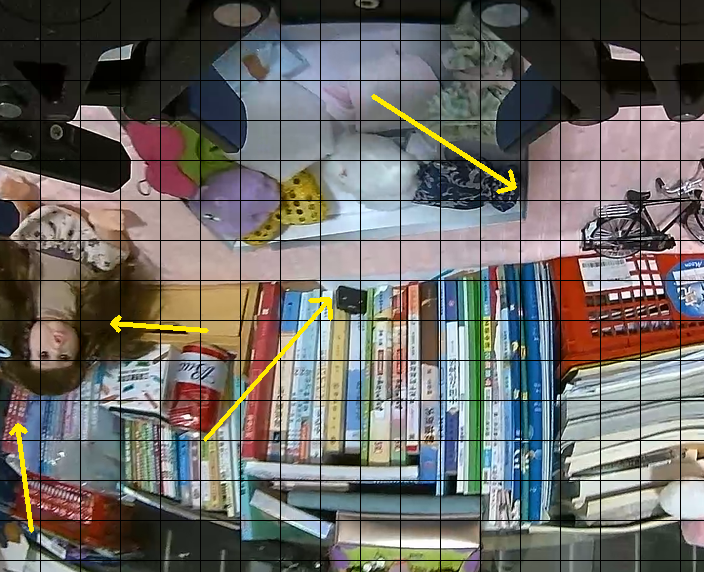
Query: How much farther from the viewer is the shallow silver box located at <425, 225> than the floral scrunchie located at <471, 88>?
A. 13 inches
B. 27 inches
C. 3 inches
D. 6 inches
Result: D.
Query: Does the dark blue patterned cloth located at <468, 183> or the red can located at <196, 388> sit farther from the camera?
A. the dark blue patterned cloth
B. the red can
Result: B.
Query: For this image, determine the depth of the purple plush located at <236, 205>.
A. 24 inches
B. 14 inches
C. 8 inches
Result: B.
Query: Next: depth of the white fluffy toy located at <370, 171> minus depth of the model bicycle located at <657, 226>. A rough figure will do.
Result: -3 inches
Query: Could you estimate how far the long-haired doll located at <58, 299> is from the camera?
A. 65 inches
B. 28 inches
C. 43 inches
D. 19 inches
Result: D.
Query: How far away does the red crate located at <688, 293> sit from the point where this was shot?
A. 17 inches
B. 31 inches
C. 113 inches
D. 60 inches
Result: A.
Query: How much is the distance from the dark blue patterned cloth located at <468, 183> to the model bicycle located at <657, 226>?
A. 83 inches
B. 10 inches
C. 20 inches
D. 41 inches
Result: B.
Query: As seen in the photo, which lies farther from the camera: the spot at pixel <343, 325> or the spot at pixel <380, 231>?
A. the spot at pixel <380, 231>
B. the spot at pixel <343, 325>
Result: B.
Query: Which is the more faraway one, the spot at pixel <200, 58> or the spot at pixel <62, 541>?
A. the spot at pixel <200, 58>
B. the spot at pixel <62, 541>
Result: B.
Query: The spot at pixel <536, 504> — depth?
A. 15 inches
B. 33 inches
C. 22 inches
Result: A.
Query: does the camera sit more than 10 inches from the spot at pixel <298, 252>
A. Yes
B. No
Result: A.
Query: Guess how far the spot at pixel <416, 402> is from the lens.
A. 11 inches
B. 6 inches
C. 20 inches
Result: C.
